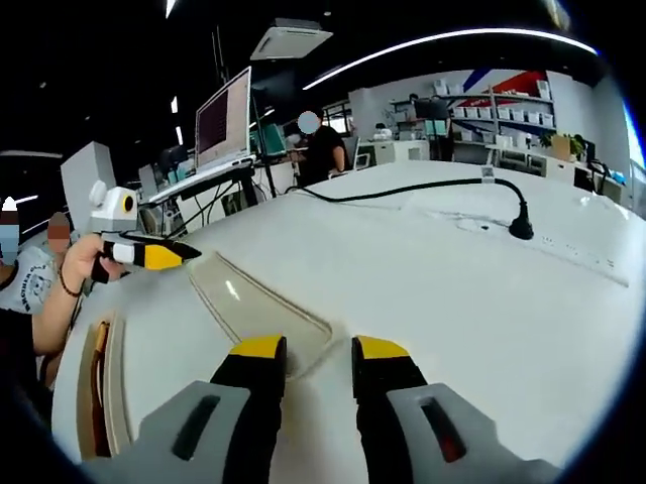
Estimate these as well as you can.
Prompt: Tell me the distance from the viewpoint to the lid at 257,303.
Response: 6.9 in.

Prompt: What's the distance from my viewpoint to point 413,347?
Response: 4.2 in.

Prompt: I'd like the distance from the camera to point 284,265.
Response: 8.9 in.

Prompt: Is point 410,348 out past 2 in from the camera? Reply YES or NO.
Response: YES.

Prompt: Estimate the distance that separates point 410,348 and point 439,86.
Response: 213.7 in.

Prompt: Could you estimate how far point 328,72 is from the camera?
Response: 139.5 in.

Prompt: Need to know the nearer one: point 439,86 or point 169,288.
Response: Point 169,288.

Prompt: So how far is the lid at 257,303 from point 169,288?
Response: 5.9 in.

